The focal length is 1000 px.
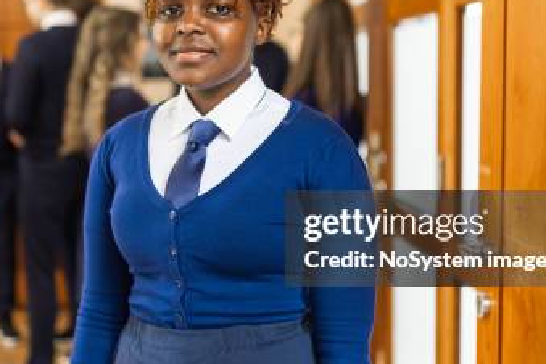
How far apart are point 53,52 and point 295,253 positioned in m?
2.67

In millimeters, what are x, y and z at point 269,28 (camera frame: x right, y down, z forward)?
(-4, -204, 1319)

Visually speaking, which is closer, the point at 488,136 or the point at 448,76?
the point at 488,136

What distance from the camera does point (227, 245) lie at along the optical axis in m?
1.22

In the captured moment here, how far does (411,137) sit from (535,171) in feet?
4.51

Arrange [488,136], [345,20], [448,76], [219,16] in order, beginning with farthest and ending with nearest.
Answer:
[345,20]
[448,76]
[488,136]
[219,16]

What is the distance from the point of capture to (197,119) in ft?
4.22

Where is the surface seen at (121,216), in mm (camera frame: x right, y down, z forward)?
(-195, 45, 1277)

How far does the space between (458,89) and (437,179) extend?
0.82ft

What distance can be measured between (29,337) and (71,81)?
105cm

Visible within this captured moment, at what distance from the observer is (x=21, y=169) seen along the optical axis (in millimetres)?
3797

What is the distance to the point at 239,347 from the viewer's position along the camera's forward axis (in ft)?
4.05

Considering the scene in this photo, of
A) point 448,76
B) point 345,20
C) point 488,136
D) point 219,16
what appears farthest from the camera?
point 345,20

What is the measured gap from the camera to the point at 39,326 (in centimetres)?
381

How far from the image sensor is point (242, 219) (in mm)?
1220

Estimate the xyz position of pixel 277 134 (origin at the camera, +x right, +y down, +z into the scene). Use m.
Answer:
(0.01, -0.06, 1.25)

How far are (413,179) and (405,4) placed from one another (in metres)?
0.48

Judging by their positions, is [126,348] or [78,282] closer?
[126,348]

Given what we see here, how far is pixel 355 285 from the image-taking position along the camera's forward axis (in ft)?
4.17

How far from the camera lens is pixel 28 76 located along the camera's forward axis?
3.67 m

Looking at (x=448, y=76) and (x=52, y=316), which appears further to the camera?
(x=52, y=316)

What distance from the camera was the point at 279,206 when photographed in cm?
123

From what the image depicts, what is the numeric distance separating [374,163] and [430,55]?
72cm
